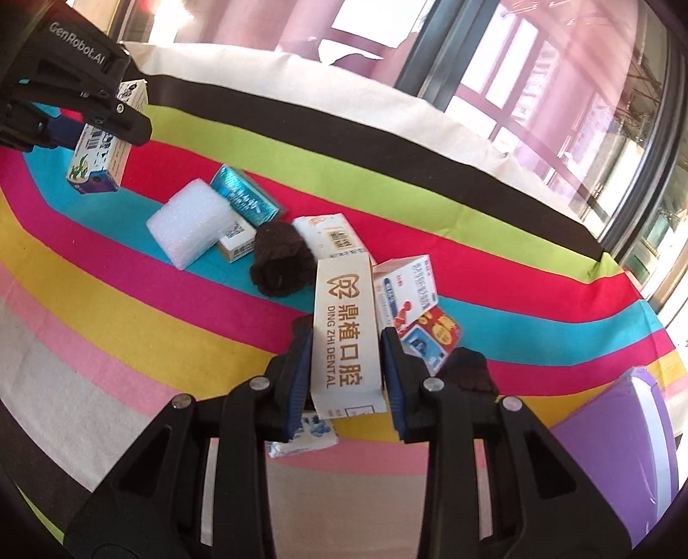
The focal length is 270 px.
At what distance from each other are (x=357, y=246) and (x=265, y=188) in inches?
4.34

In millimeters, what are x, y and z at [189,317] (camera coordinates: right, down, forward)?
(-102, 32, 147)

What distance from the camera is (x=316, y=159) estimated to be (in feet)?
0.809

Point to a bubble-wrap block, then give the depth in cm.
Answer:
[189, 222], 16.7 cm

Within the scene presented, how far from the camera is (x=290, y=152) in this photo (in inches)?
9.63

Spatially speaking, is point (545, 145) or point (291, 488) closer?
point (291, 488)

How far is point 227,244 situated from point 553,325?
0.388 metres

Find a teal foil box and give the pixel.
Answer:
(243, 196)

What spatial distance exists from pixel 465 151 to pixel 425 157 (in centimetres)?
4.6

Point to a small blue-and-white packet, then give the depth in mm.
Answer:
[303, 439], 108 mm

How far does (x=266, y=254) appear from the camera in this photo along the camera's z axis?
0.164 m

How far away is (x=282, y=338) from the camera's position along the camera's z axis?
16.6 cm

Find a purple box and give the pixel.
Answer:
(619, 434)

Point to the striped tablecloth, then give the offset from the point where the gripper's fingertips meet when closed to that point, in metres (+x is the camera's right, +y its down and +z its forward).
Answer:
(129, 301), offset (-0.146, -0.014, 0.002)

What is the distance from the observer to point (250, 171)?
24.6cm

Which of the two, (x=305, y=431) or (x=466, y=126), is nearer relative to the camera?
(x=305, y=431)

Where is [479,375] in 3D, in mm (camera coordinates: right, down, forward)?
(94, 77, 161)

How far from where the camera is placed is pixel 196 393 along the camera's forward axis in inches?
4.49

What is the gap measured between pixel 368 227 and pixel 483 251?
0.464 ft

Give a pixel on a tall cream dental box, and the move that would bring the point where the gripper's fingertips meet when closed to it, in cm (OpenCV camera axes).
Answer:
(346,331), offset (-0.1, -1.0, -2.0)

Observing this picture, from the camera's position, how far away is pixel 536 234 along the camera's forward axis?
273 millimetres

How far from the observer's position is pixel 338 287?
5.04 inches

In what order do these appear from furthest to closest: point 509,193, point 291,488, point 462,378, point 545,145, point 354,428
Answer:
point 545,145, point 509,193, point 462,378, point 354,428, point 291,488
